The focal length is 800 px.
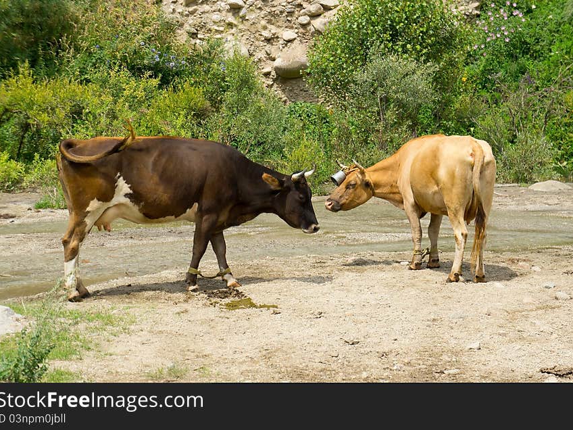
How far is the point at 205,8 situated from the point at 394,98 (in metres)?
11.6

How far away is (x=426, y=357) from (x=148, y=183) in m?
3.89

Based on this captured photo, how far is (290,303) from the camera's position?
8.55 meters

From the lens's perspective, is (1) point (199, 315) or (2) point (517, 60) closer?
(1) point (199, 315)

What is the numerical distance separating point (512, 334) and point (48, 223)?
1046 cm

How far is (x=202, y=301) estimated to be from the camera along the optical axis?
8.80 meters

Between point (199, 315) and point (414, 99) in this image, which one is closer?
point (199, 315)

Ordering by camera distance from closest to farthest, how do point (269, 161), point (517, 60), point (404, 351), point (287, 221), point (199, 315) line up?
point (404, 351), point (199, 315), point (287, 221), point (269, 161), point (517, 60)

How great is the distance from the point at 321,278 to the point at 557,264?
3.26 m

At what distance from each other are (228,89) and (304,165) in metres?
6.24

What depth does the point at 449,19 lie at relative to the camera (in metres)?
23.7

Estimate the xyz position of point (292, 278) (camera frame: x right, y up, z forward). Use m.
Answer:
(0.07, -0.79, 10.00)

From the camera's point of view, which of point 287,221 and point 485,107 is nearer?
point 287,221

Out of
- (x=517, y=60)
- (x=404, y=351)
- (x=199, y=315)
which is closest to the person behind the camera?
(x=404, y=351)

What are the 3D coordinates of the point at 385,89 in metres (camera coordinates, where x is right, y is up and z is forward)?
(2.71, 3.44, 22.03)

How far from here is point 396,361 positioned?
650 centimetres

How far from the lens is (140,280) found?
9936 millimetres

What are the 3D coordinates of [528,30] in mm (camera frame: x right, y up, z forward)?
(7941, 6036, 26350)

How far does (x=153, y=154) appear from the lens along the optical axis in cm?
913

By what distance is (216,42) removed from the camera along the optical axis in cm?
2794

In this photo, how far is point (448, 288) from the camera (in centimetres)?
921

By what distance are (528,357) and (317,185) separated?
552 inches

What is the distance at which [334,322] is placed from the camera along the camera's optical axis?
7727 mm
